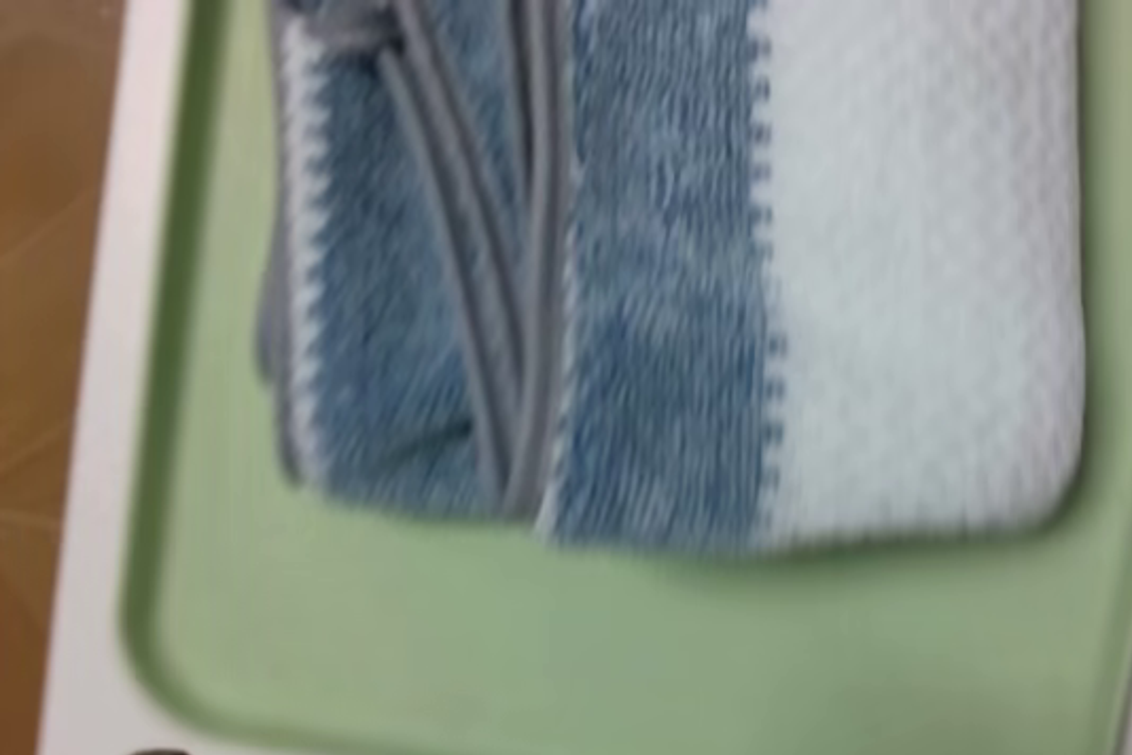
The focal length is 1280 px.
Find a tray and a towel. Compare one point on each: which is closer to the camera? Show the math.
Tray: at (912, 705), depth ≈ 33.8 cm
Towel: at (789, 217), depth ≈ 25.8 cm
Comparison: 25.8 < 33.8
Closer to the camera: towel
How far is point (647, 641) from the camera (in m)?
0.34
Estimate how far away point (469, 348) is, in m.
0.29
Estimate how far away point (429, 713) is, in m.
0.35
